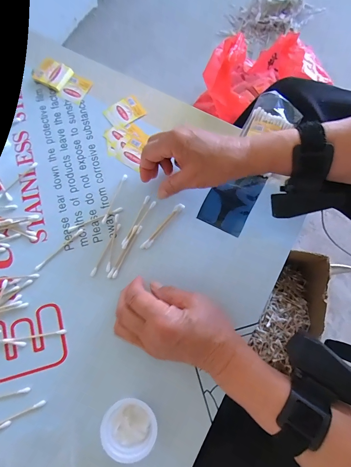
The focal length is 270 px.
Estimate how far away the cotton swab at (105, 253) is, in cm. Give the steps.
Opposite edges: (119, 223), (94, 276)
Real size ≈ 7.4 cm
Size in pixels = sqrt((119 - 94)^2 + (276 - 223)^2) = 59 px
Depth = focal length * real size / size in pixels = 270 * 7.4 / 59 = 33.9 cm
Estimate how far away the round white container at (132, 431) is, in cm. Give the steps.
Opposite edges: (128, 398), (128, 464)
Real size ≈ 6.9 cm
Size in pixels = 464 - 398 = 66 px
Depth = focal length * real size / size in pixels = 270 * 6.9 / 66 = 28.2 cm
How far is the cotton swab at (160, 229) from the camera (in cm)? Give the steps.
Opposite edges: (182, 204), (142, 249)
Real size ≈ 7.7 cm
Size in pixels = sqrt((182 - 142)^2 + (249 - 204)^2) = 60 px
Depth = focal length * real size / size in pixels = 270 * 7.7 / 60 = 34.6 cm
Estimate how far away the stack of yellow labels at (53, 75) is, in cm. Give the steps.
Opposite edges: (37, 66), (68, 81)
Real size ≈ 5.1 cm
Size in pixels = sqrt((68 - 37)^2 + (81 - 66)^2) = 34 px
Depth = focal length * real size / size in pixels = 270 * 5.1 / 34 = 40.5 cm
